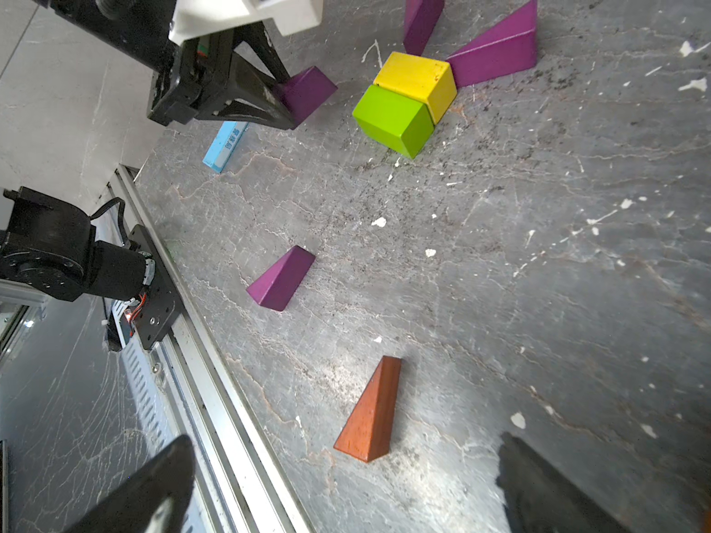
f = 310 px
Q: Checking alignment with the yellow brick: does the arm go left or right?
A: right
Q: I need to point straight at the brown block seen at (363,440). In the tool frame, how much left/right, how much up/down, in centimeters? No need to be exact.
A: right: 1, down: 8
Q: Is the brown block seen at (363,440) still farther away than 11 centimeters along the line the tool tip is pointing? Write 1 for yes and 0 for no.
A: 0
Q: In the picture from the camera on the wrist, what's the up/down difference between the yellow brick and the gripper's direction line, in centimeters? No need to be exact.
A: up: 11
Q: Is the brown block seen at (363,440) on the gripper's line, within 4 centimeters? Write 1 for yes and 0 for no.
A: 0
